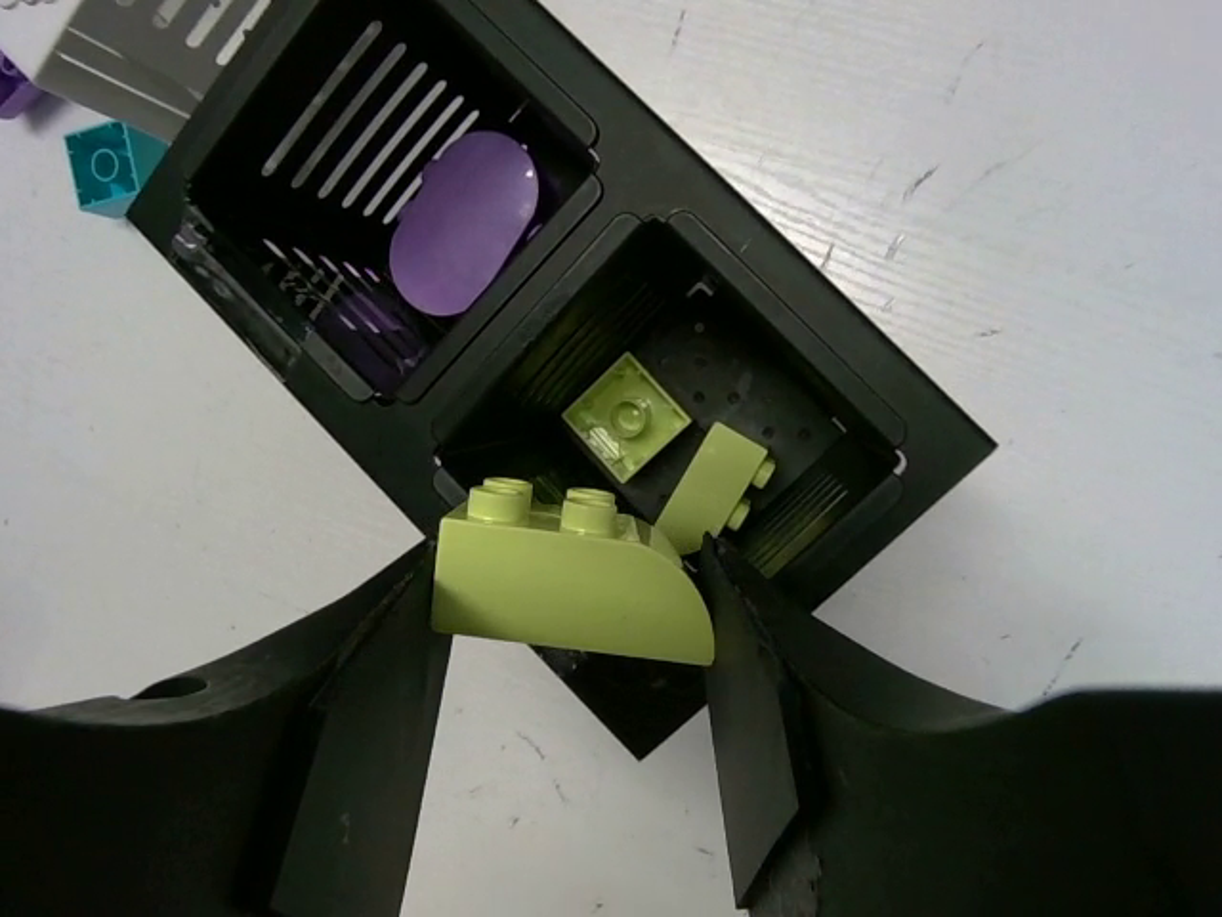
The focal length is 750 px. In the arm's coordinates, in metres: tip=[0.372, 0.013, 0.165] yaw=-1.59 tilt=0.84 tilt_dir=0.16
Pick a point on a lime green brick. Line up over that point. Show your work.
Lime green brick: pixel (625, 419)
Going straight down, the gripper lands at: (580, 552)
Error right in the picture: about -0.011 m (as if seen from straight overhead; perspective puts the point's pixel right of the landing spot)
Error up in the picture: about 0.027 m
Picture right, in the arm's axes = (cos(yaw), sin(yaw)) = (cos(-1.59), sin(-1.59)) = (-0.019, -1.000)
Picture up, in the arm's axes = (-sin(yaw), cos(yaw)) = (1.000, -0.019)
Move = error right * picture right + error up * picture up = -0.011 * (-0.019, -1.000) + 0.027 * (1.000, -0.019) = (0.027, 0.010) m
New position = tip + move = (0.372, 0.013) + (0.027, 0.010) = (0.399, 0.023) m
Distance to move = sqrt(0.027^2 + 0.010^2) = 0.029 m
Lined up already (within 0.02 m)? 0.029 >= 0.02, so no
